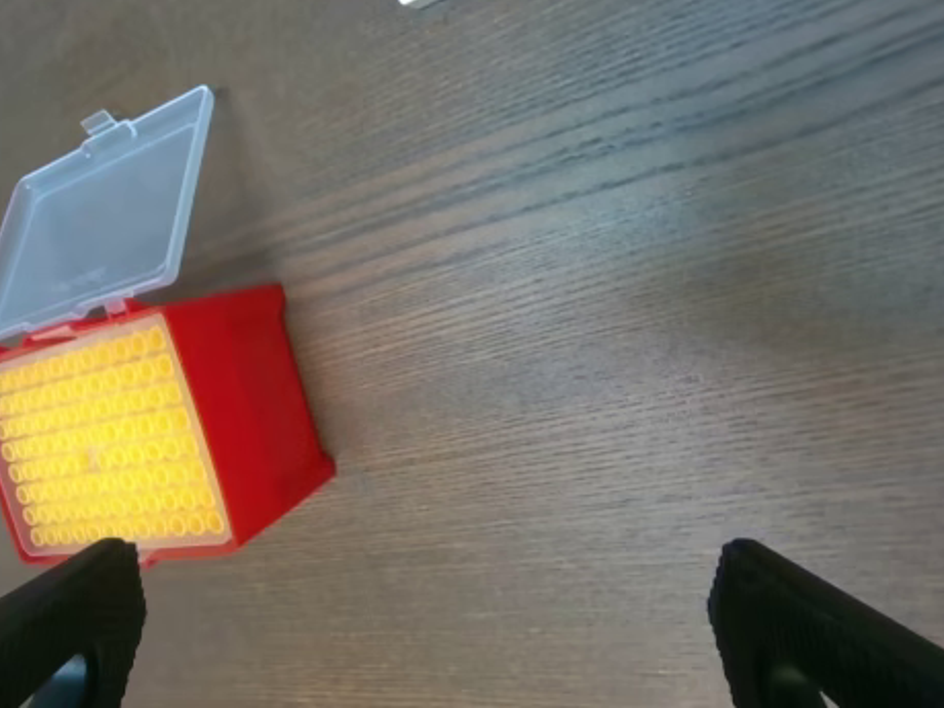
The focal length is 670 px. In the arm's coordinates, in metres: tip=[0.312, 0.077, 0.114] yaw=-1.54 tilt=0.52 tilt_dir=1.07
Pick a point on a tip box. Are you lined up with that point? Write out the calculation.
Tip box: pixel (124, 442)
Spot straight below the gripper: (614, 355)
Offset right in the image: about -0.154 m
Offset up in the image: about -0.040 m
Image right, in the arm's axes = (cos(yaw), sin(yaw)) = (cos(-1.54), sin(-1.54)) = (0.031, -1.000)
Image up, in the arm's axes = (-sin(yaw), cos(yaw)) = (1.000, 0.031)
Move = offset right * image right + offset up * image up = -0.154 * (0.031, -1.000) + (-0.040) * (1.000, 0.031) = (-0.045, 0.153) m
Target = tip + move = (0.312, 0.077) + (-0.045, 0.153) = (0.267, 0.230) m
Distance to move = sqrt((-0.045)^2 + 0.153^2) = 0.159 m
Lined up (within 0.02 m)? 0.159 >= 0.02, so no
